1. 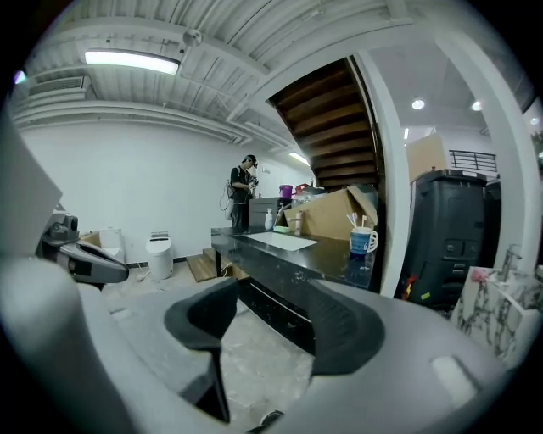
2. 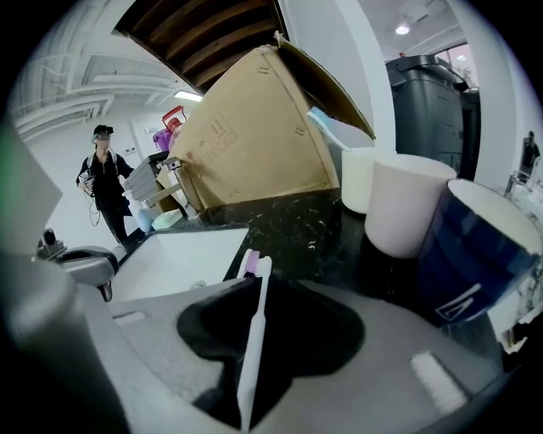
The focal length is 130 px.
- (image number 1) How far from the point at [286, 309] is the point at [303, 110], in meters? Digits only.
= 2.38
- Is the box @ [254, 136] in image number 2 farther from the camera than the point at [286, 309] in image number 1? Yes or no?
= No
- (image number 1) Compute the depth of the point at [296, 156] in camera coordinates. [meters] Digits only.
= 3.32
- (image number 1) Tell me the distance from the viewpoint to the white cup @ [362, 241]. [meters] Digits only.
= 0.40
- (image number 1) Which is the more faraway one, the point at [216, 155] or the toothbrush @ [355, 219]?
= point at [216, 155]
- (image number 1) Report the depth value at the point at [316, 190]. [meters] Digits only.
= 1.81
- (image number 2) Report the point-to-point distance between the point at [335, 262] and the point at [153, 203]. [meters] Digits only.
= 0.34
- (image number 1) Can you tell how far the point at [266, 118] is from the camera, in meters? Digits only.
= 2.13
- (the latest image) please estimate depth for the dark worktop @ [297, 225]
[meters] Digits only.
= 0.20
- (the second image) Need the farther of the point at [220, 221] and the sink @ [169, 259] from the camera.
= point at [220, 221]
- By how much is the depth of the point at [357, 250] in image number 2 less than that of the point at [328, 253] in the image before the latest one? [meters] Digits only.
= 0.34
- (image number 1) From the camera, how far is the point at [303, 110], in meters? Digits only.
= 1.56
